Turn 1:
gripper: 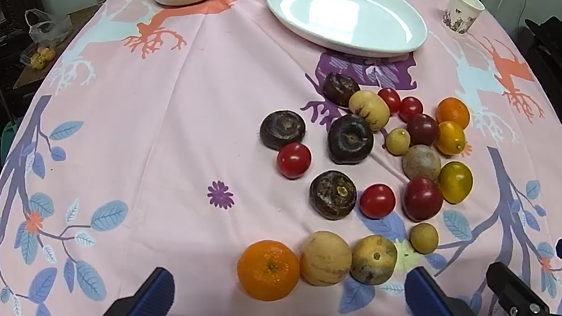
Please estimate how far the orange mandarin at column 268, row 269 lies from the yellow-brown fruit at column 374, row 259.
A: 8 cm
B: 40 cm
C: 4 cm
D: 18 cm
A

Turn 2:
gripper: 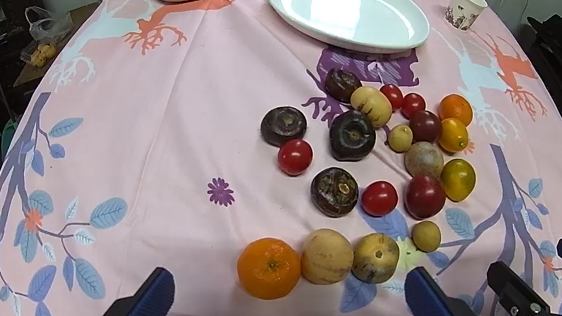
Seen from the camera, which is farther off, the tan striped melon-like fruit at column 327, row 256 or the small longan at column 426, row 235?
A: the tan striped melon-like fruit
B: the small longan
B

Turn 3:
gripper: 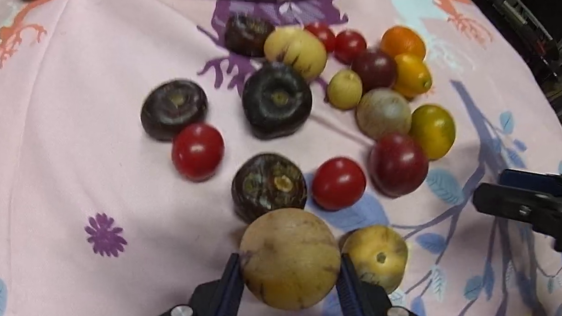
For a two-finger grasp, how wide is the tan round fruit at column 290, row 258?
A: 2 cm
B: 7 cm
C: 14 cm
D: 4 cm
D

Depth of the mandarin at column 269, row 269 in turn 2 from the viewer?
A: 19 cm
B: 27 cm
A

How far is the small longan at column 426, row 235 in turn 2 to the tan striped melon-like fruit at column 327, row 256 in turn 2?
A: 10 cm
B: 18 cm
A

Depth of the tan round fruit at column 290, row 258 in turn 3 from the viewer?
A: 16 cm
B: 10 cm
B

